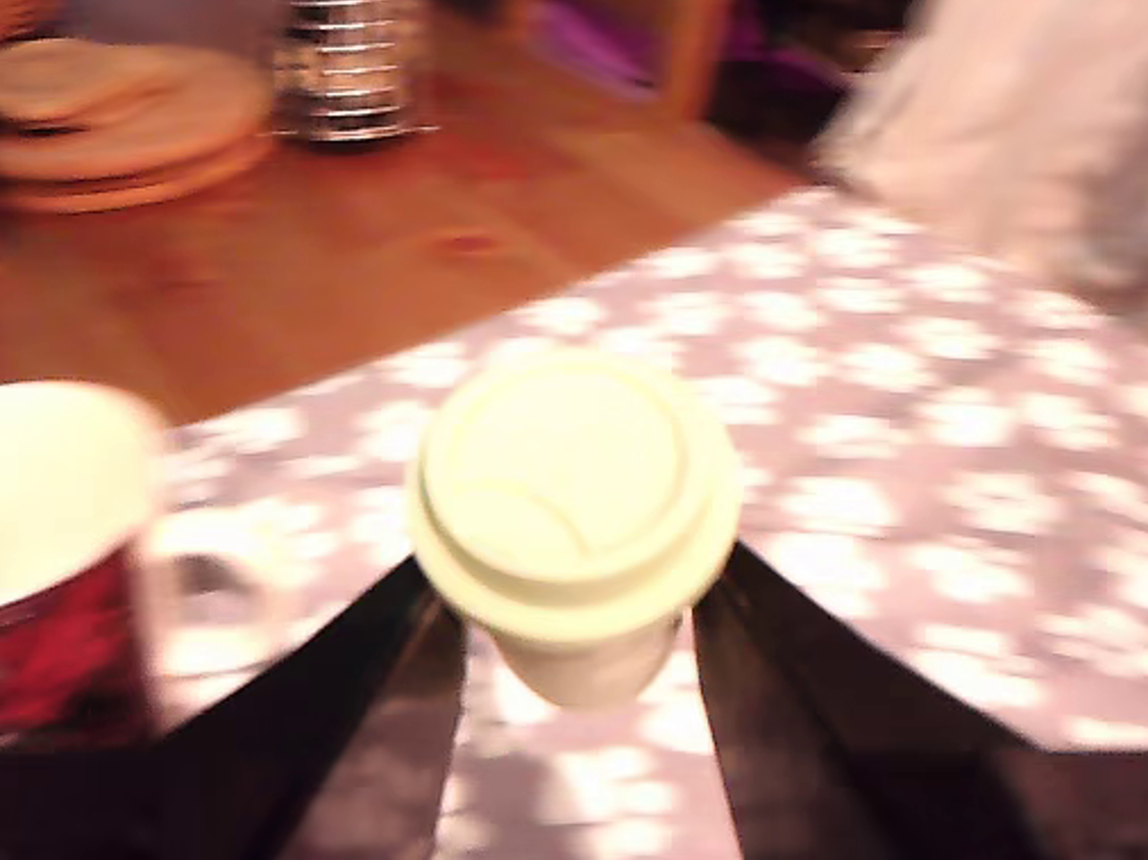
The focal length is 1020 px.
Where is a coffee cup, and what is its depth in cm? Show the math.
Position in the image: (575, 495)
Edges: (429, 425), (700, 594)
Size in the image = √((700 − 429)² + (594 − 425)²) = 319 px
Actual size ≈ 3.3 cm
Distance from the camera = focal length × actual size / size in the image = 1020 × 3.3 / 319 = 10.6 cm
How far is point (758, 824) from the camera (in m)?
0.10
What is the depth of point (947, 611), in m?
0.32
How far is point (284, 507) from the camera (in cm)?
34.0
